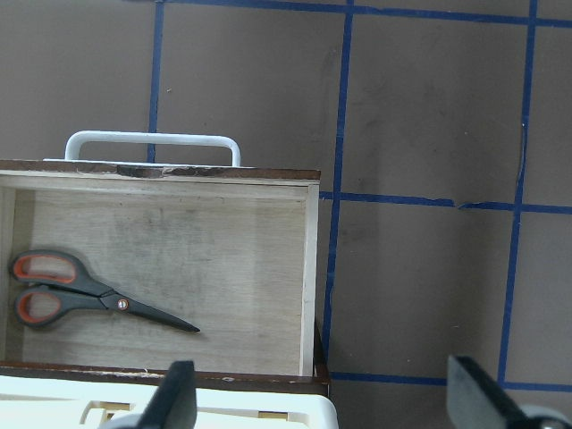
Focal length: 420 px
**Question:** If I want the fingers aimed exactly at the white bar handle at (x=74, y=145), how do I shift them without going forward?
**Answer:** 21.6 cm to the left, then 10.0 cm up

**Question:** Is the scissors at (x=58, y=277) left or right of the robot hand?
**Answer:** Left

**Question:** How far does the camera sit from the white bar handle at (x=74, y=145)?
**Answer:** 39.2 cm

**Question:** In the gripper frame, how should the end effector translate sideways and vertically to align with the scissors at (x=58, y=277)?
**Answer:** 24.4 cm to the left, then 3.0 cm down

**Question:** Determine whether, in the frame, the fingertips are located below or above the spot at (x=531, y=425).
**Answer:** Above

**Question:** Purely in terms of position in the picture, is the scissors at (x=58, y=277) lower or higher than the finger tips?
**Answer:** Higher

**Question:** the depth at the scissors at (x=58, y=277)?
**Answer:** 41.6 cm

